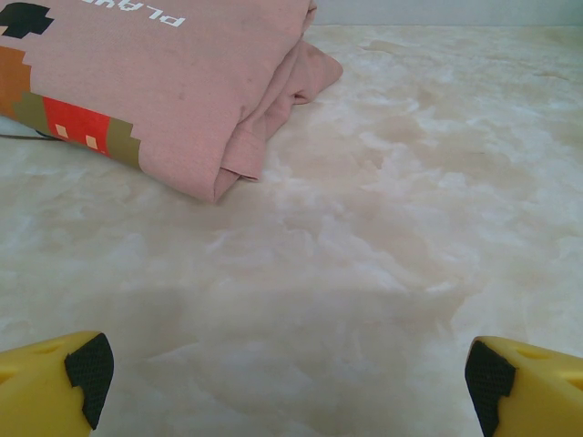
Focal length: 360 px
depth from camera for the surface at (486, 140)
Answer in cm. No need to be exact. Reply in plain English.
The distance between the camera and the surface at (486, 140) comes out to 26 cm.
What's the camera depth reading for the surface at (339, 206) (cm)? No need to be exact. Reply in plain English.
In camera coordinates, the surface at (339, 206) has a depth of 22 cm.
For the surface at (374, 391) and the surface at (452, 25), which is farther from the camera? Reply in plain English.
In this photo, of the surface at (374, 391) and the surface at (452, 25), the more distant one is the surface at (452, 25).
Between the surface at (36, 17) and the surface at (265, 421), which is at greater depth? Reply in plain English.
Between the surface at (265, 421) and the surface at (36, 17), the one that lies farther from the camera is the surface at (36, 17).
